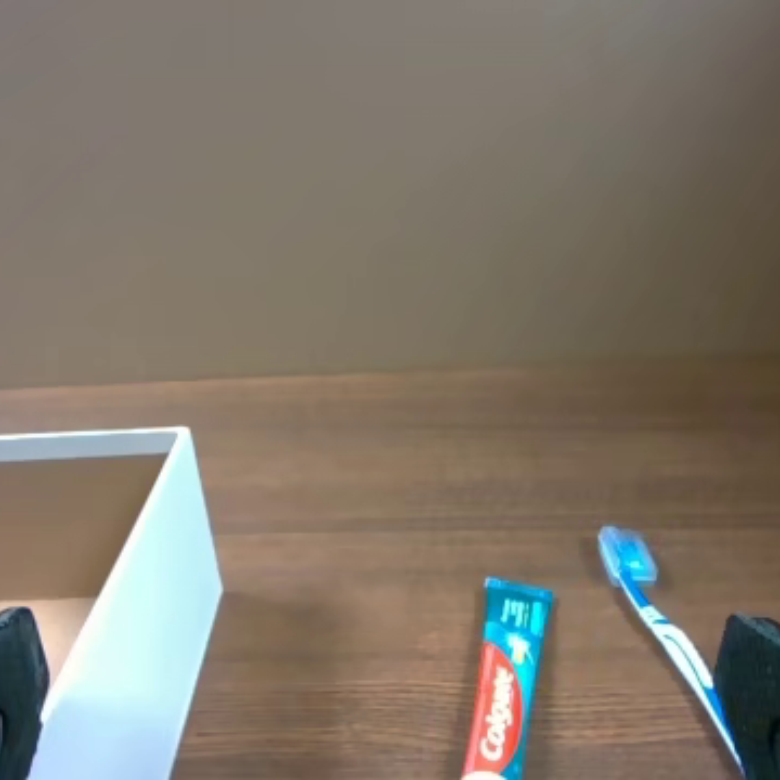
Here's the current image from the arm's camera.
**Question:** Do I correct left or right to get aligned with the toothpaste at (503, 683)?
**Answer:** right

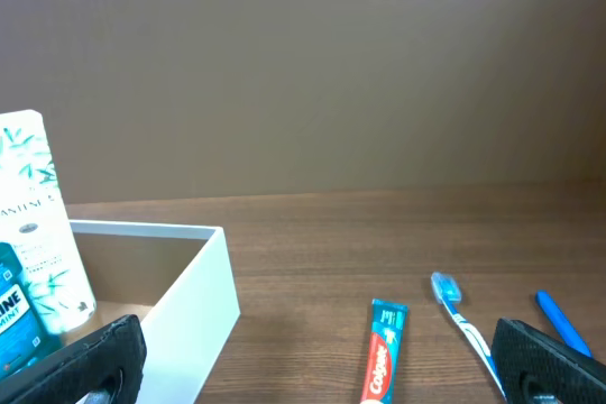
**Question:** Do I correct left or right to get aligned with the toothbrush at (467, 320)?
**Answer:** right

